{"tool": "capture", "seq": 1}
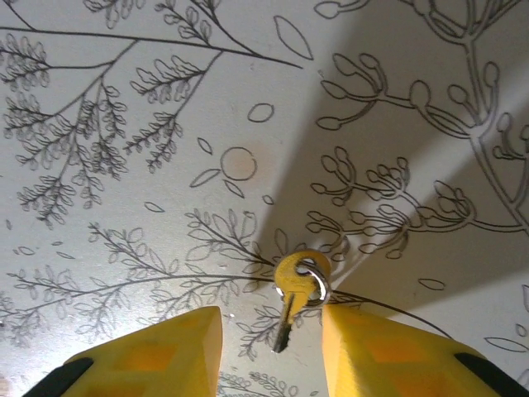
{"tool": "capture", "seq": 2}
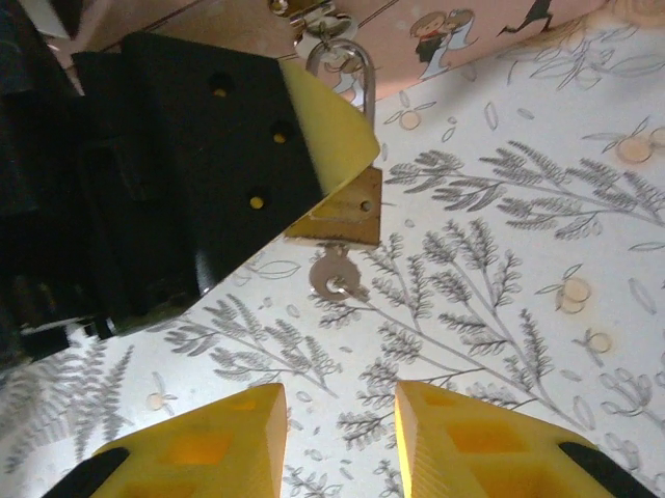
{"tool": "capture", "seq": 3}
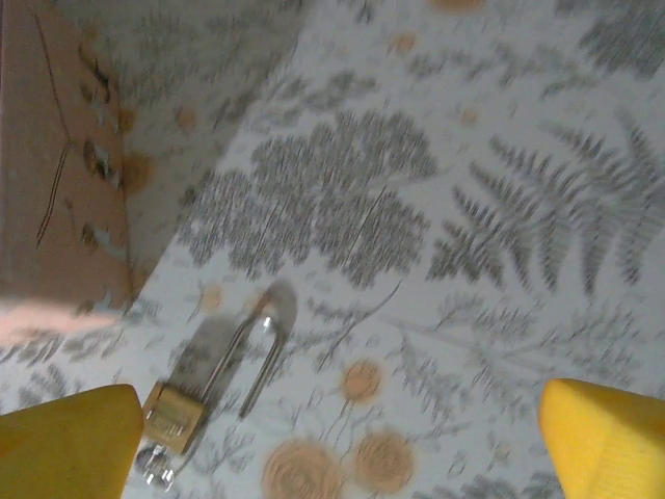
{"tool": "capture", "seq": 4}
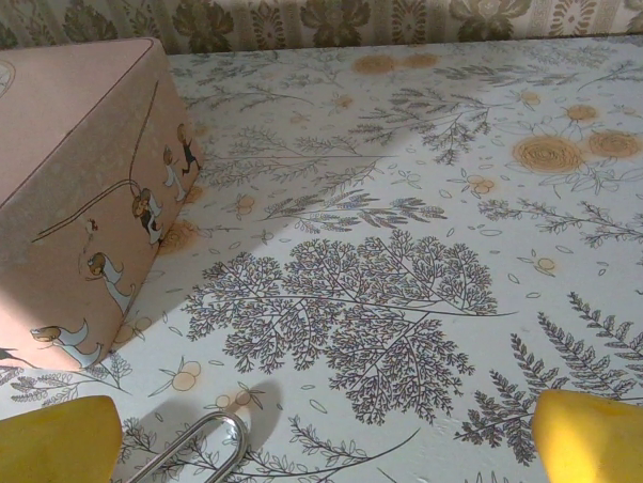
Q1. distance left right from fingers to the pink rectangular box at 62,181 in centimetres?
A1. left: 11.0 cm

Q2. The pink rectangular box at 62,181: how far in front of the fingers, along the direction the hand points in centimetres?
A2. 10.3 cm

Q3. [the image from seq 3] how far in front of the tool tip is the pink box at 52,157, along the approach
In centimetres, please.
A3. 12.1 cm

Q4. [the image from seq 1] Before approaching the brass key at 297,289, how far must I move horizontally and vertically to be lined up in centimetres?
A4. right: 0.7 cm / up: 1.2 cm

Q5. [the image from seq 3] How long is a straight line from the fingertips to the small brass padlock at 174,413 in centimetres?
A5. 14.4 cm

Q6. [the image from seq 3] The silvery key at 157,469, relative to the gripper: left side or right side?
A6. left

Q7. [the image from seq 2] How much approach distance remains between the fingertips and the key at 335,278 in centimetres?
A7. 4.1 cm

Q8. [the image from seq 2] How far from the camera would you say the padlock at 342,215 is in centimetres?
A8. 12.1 cm

